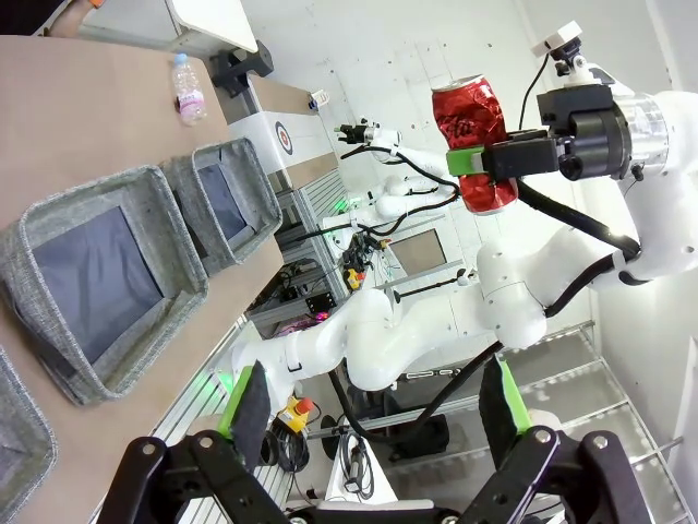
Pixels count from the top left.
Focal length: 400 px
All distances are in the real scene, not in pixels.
<question>What's the as-the-crow-flies distance from the spot at (657, 409) to the spot at (382, 272)? Round it.</question>
<answer>~2.5 meters</answer>
<question>closer one? the spot at (320, 49) / the spot at (122, 55)</question>
<answer>the spot at (122, 55)</answer>
<question>distance from camera to the spot at (625, 297)? Round it.</question>
<answer>~2.8 meters</answer>
<question>How much distance separates the camera from the spot at (570, 332)? Round it.</question>
<answer>~3.8 meters</answer>
<question>Tell me how far into the scene the spot at (657, 409) sits, measured from the camera. Round it.</question>
<answer>~2.4 meters</answer>
<question>Checking: how far is the spot at (382, 272) from my camera right now? Round it.</question>
<answer>~2.7 meters</answer>
